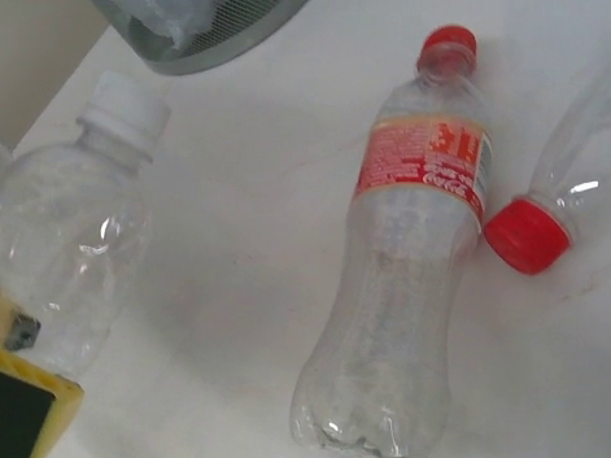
How wide is the wider bottle near (372, 389), for grasping purposes? Answer in centimeters. No need to be exact. Leave out the unit.
Answer: 6
Camera-to-wider bottle near (372, 389) range? Answer in centimeters. No need to be exact. Leave out the unit.
Answer: 19
